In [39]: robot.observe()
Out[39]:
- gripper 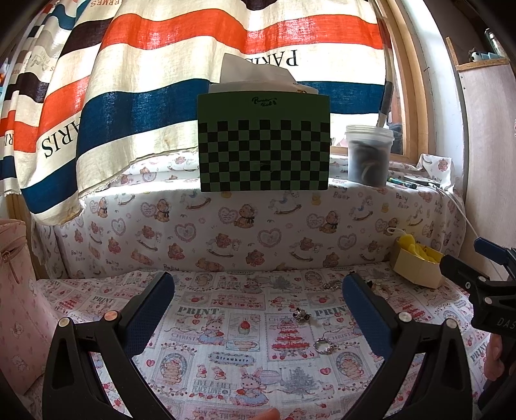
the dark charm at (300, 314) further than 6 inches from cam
yep
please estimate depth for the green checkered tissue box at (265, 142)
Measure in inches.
9.3 inches
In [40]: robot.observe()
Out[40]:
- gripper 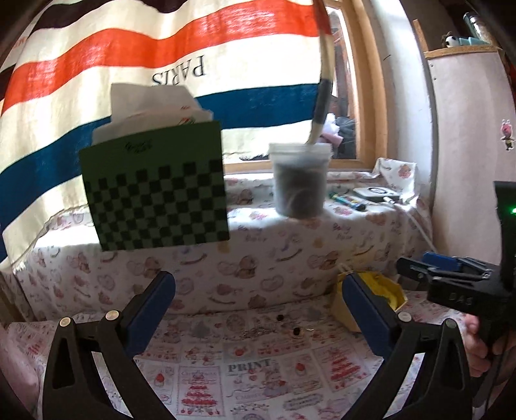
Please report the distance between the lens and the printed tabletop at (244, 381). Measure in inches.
6.9 inches
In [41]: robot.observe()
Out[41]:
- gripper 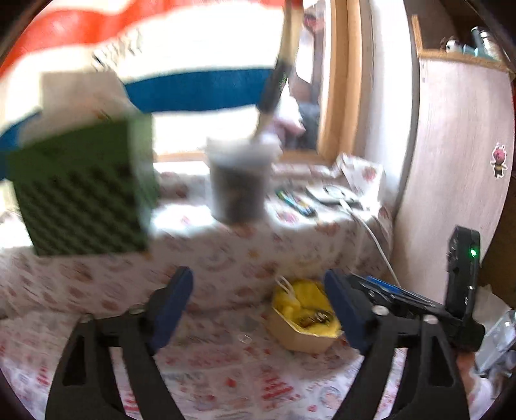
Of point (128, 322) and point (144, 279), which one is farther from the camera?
point (144, 279)
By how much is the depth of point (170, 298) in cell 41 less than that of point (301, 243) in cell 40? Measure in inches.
7.5 inches
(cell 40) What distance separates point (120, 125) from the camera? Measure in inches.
6.6 inches
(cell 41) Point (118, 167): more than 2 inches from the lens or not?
yep
